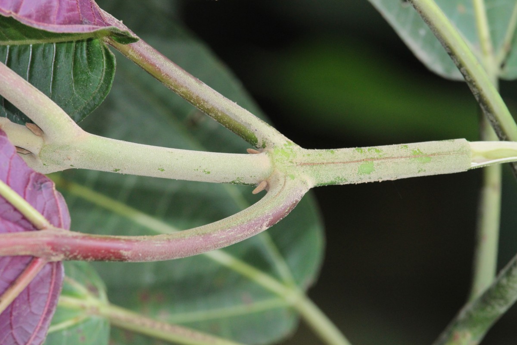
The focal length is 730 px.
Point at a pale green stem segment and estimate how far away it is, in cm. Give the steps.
Position in the image: (151, 160)
Edge pixels: (0, 125), (271, 170)
Span in the image = sqrt((271 - 0)^2 + (170 - 125)^2) = 275 px
Physical span: about 7.0 cm
Distance from the camera = focal length * physical span / span in the image = 730 * 7.0 / 275 = 18.6 cm
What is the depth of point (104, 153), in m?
0.184
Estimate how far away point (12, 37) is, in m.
0.203
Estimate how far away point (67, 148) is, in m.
0.184
